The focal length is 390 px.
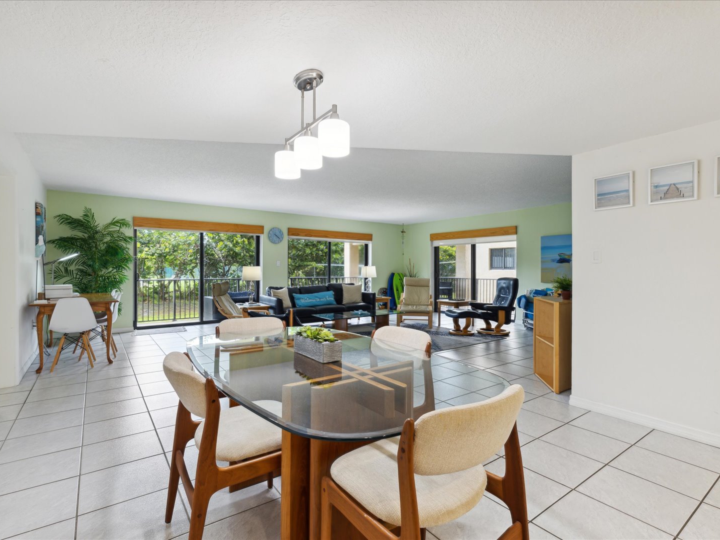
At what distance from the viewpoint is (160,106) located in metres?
2.13

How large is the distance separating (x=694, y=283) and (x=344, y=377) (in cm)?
238

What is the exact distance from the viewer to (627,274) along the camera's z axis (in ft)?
9.10

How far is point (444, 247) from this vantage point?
947 cm

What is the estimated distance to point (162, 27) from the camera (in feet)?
4.80

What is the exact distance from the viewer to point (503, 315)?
605 centimetres

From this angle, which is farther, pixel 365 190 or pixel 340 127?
pixel 365 190

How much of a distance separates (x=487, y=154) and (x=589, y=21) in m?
2.49

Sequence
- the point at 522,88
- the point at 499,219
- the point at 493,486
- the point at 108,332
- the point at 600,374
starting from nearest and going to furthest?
the point at 493,486, the point at 522,88, the point at 600,374, the point at 108,332, the point at 499,219

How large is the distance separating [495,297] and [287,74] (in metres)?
5.78

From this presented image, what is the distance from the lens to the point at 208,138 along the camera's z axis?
8.70 feet

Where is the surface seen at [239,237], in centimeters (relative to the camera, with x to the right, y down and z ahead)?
(-236, -64, 752)

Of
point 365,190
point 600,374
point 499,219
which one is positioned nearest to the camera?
point 600,374

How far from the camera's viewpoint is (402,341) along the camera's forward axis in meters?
2.29

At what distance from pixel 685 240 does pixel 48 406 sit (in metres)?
4.69

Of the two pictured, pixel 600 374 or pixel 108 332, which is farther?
pixel 108 332

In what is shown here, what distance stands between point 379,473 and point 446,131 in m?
2.10

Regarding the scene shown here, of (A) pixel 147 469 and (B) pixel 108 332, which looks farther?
(B) pixel 108 332

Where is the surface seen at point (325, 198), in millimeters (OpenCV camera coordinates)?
(-568, -1171, 6296)

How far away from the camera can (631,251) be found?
108 inches

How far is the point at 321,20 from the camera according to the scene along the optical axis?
144cm

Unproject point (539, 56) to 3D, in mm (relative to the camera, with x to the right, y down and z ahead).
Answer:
(778, -925, 1671)

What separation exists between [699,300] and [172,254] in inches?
279
